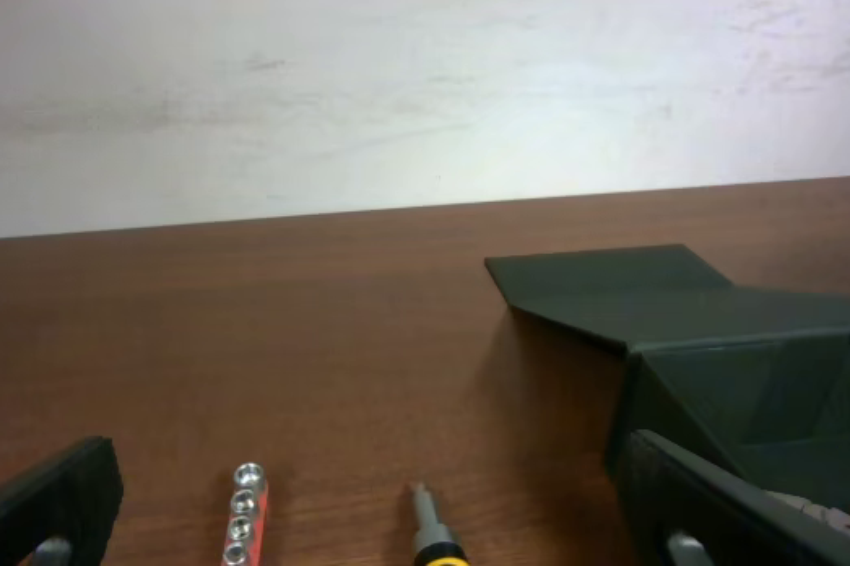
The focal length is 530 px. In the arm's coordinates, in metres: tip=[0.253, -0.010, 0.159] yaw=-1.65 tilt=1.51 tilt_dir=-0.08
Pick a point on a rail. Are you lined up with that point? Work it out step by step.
Rail: pixel (242, 513)
Where the gripper would land, going straight down: below the image
Error right in the image: about -0.066 m
Error up in the image: about 0.098 m
Image right, in the arm's axes = (cos(yaw), sin(yaw)) = (cos(-1.65), sin(-1.65)) = (-0.079, -0.997)
Image up, in the arm's axes = (-sin(yaw), cos(yaw)) = (0.997, -0.079)
Move = error right * image right + error up * image up = -0.066 * (-0.079, -0.997) + 0.098 * (0.997, -0.079) = (0.103, 0.058) m
Goal = tip + move = (0.253, -0.010) + (0.103, 0.058) = (0.356, 0.048) m
Distance to move = sqrt(0.103^2 + 0.058^2) = 0.118 m
Lined up (within 0.02 m)? 0.118 >= 0.02, so no
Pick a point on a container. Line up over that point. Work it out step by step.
Container: pixel (727, 347)
Where the gripper would land, going straight down: below the image
Error right in the image: about 0.182 m
Error up in the image: about 0.152 m
Image right, in the arm's axes = (cos(yaw), sin(yaw)) = (cos(-1.65), sin(-1.65)) = (-0.079, -0.997)
Image up, in the arm's axes = (-sin(yaw), cos(yaw)) = (0.997, -0.079)
Move = error right * image right + error up * image up = 0.182 * (-0.079, -0.997) + 0.152 * (0.997, -0.079) = (0.137, -0.193) m
Goal = tip + move = (0.253, -0.010) + (0.137, -0.193) = (0.390, -0.203) m
Distance to move = sqrt(0.137^2 + (-0.193)^2) = 0.237 m
Lined up to begin with (within 0.02 m)? 0.237 >= 0.02, so no
